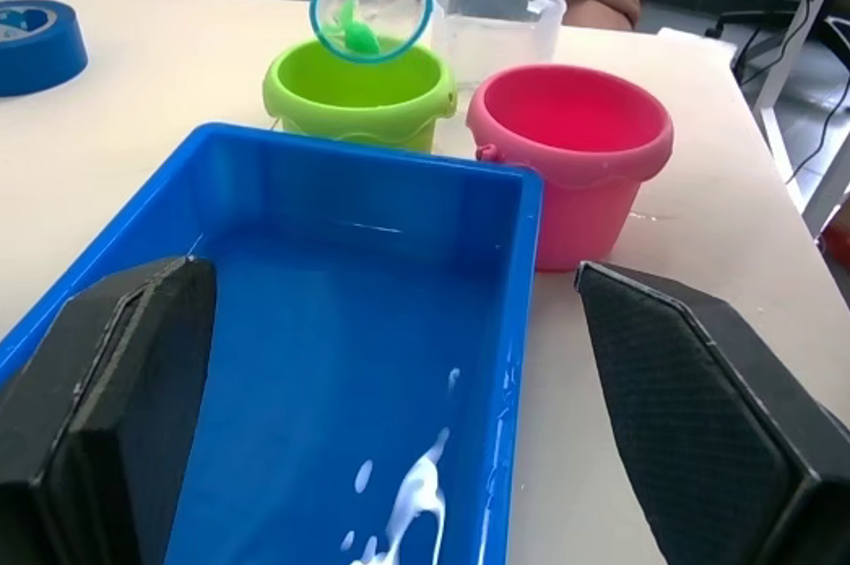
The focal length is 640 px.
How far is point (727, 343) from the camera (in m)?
0.068
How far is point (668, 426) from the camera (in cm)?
7.3
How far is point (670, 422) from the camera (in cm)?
7.2
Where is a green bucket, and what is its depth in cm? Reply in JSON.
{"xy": [402, 106], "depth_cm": 33.5}
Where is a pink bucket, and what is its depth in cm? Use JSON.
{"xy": [576, 124], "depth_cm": 38.3}
